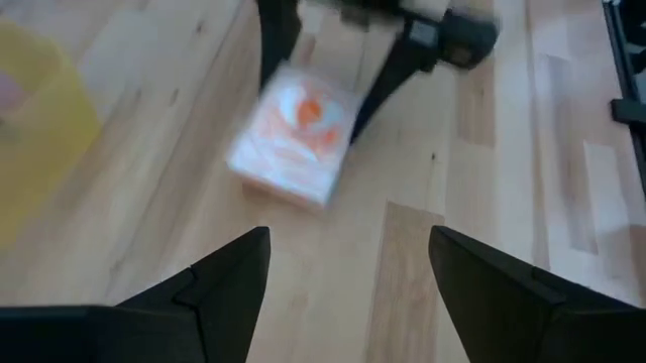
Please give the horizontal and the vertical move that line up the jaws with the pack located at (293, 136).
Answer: Left 32 mm, up 11 mm.
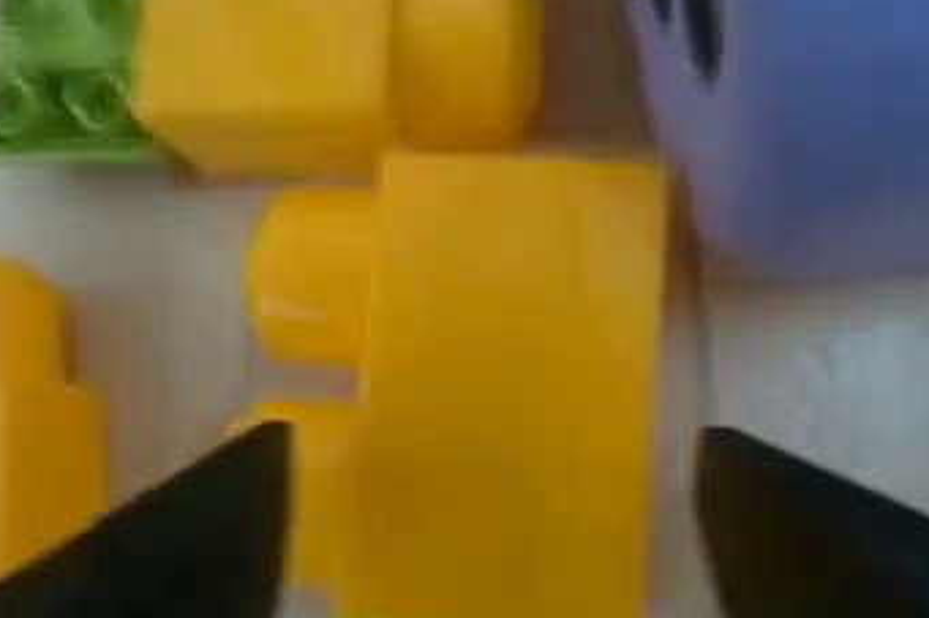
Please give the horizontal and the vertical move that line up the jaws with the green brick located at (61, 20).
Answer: Left 69 mm, up 49 mm.
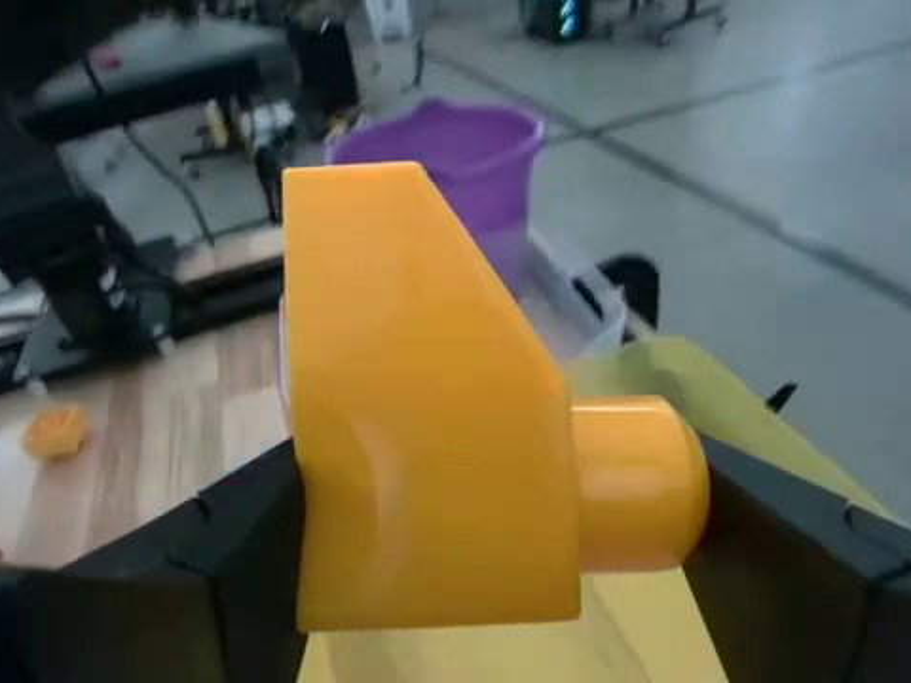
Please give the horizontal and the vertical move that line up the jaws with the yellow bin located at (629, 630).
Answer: Right 75 mm, down 168 mm.
